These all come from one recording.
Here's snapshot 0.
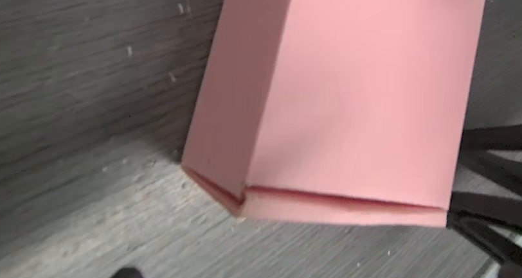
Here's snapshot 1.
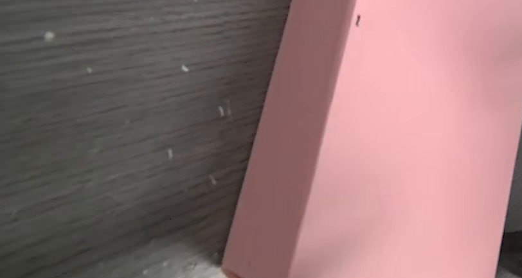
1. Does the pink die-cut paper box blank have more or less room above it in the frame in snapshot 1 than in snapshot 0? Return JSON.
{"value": "more"}
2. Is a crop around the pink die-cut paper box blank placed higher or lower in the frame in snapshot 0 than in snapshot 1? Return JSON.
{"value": "higher"}
